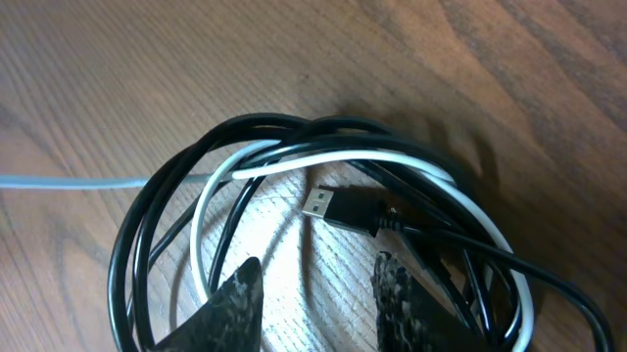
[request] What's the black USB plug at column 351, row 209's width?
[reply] 16 mm
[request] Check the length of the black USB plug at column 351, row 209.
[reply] Around 31 mm, longest side.
